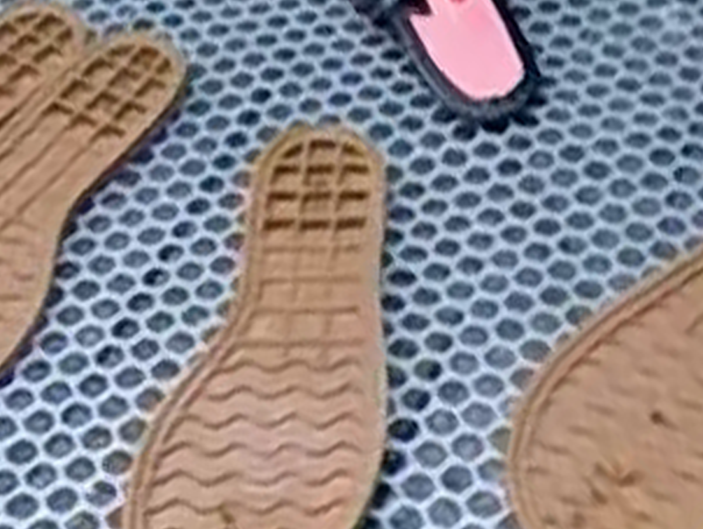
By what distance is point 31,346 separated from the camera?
609mm

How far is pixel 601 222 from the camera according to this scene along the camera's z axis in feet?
2.11

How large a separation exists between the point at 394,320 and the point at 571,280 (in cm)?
7.7

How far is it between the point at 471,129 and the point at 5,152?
21.1cm

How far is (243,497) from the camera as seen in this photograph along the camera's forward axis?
0.56 m

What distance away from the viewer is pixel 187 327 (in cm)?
62.1

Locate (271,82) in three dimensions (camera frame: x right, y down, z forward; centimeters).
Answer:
(-3.8, -8.6, 71.5)

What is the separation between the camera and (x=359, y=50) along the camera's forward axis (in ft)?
2.36

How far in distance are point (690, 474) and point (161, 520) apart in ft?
0.64

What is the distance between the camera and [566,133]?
674 mm

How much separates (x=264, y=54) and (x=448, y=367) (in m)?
0.21

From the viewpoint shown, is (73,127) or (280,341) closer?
(280,341)

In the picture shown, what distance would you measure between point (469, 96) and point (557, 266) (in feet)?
0.32

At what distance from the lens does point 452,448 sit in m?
0.57

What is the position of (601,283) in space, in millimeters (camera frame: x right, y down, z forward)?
(103, 8, 620)

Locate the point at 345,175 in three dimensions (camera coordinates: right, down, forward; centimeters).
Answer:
(-0.3, -3.9, 65.9)

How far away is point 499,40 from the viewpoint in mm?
695

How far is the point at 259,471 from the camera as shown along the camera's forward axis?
0.56 meters

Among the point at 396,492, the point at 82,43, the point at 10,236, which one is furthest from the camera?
the point at 82,43

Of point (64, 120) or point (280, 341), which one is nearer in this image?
point (280, 341)

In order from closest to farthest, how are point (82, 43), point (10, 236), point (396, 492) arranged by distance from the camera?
point (396, 492)
point (10, 236)
point (82, 43)

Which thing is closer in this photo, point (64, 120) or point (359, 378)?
point (359, 378)

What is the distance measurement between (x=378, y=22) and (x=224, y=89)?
0.264ft
